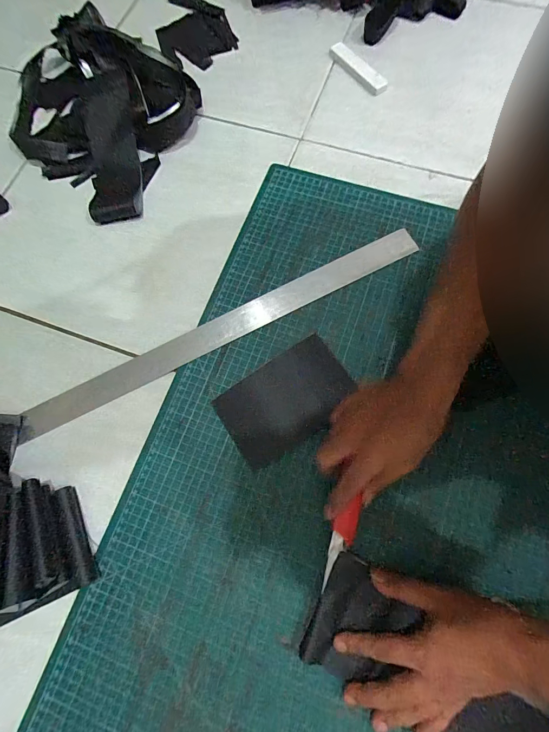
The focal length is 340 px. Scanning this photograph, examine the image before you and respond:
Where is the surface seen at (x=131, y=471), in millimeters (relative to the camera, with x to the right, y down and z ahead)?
(-165, 122, 389)

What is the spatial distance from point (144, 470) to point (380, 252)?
0.405 m

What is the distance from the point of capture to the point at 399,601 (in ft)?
1.049

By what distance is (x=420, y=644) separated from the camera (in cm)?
29.3

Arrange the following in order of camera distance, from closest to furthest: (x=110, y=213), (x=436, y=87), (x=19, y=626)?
(x=19, y=626) < (x=110, y=213) < (x=436, y=87)

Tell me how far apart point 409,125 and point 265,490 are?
1.868 feet

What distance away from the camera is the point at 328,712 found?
31.6 cm

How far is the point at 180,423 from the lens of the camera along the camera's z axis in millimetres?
400

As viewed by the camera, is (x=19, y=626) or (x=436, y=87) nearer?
(x=19, y=626)

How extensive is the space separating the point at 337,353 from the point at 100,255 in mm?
355

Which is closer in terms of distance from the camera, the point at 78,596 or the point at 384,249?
the point at 78,596

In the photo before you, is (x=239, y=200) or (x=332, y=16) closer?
(x=239, y=200)

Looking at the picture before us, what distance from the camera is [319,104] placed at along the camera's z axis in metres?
0.522

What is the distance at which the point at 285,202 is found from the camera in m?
0.478

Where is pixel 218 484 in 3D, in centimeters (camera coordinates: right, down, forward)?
(-6.3, 13.4, 38.0)

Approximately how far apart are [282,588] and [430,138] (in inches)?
25.26

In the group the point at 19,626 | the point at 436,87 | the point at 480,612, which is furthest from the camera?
the point at 436,87

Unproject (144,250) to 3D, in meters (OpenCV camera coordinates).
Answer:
(-0.182, -0.161, 0.469)

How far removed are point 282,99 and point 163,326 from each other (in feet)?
1.371

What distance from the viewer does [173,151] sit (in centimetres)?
50.4

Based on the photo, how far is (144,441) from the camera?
0.398 m

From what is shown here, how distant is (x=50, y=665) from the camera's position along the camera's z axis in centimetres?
34.0

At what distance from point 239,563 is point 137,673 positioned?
14.1 centimetres
